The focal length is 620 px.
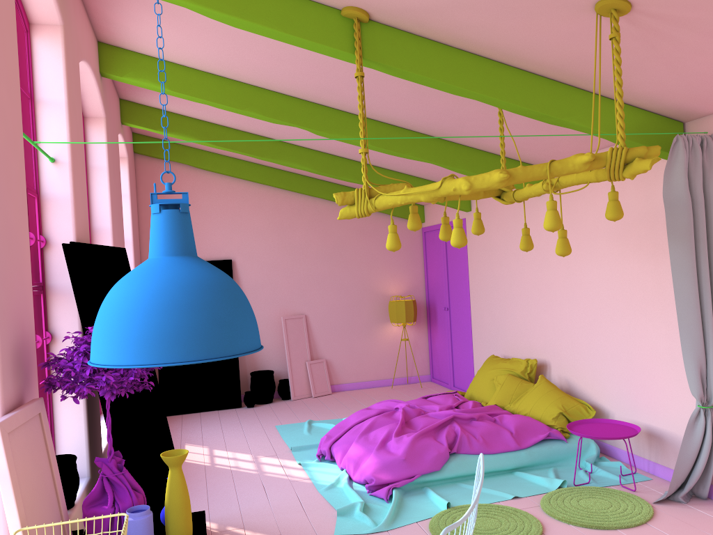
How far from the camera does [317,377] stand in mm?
9652

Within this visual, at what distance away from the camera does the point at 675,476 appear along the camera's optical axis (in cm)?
469

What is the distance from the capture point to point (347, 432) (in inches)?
254

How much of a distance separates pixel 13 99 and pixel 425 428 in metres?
4.24

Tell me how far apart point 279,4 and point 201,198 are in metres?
5.73

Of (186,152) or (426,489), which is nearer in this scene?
(426,489)

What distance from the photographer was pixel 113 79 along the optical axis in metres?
5.72

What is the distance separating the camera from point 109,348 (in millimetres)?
1727

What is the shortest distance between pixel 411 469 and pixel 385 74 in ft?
10.9

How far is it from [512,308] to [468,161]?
6.78ft

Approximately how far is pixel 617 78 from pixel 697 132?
5.07 ft

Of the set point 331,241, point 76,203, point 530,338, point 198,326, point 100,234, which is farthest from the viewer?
point 331,241

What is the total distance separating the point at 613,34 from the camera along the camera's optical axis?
135 inches

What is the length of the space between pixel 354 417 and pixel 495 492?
1923 mm

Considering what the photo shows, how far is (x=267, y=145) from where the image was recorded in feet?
25.6

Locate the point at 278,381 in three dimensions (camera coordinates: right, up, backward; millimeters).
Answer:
(-1228, -1673, -9678)

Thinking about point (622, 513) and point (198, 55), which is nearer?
point (622, 513)

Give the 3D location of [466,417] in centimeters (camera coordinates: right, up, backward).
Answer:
(104, -136, -588)

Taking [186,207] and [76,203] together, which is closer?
[186,207]

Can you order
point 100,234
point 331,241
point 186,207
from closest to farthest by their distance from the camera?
point 186,207
point 100,234
point 331,241

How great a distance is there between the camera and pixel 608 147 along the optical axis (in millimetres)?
5715

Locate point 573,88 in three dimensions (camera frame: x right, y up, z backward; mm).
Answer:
(1605, 1379, -4569)

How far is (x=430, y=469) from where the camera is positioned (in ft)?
17.6
